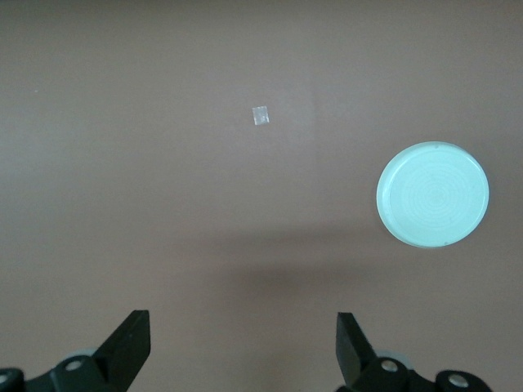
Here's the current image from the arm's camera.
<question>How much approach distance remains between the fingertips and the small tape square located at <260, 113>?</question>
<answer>It's 39.3 centimeters.</answer>
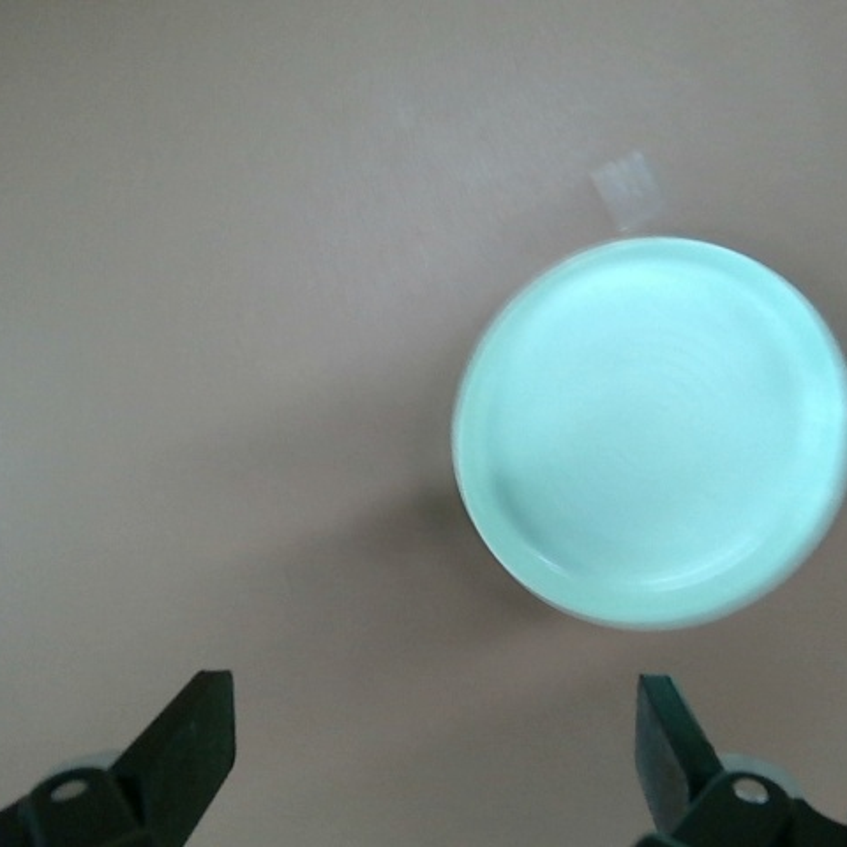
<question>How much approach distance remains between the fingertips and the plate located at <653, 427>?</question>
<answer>It's 17.5 centimeters.</answer>
